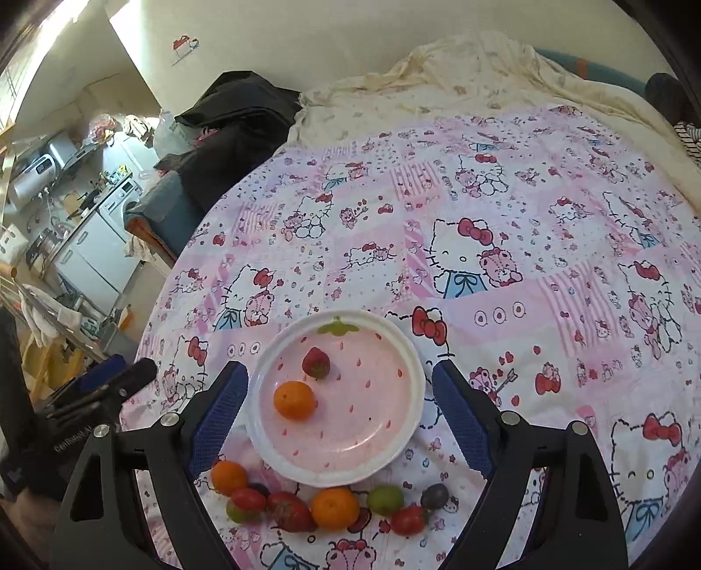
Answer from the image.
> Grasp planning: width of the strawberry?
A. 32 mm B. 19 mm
A
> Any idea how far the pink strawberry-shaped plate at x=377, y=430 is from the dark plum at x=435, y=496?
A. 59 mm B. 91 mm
B
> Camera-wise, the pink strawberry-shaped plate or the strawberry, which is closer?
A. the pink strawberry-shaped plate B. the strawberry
A
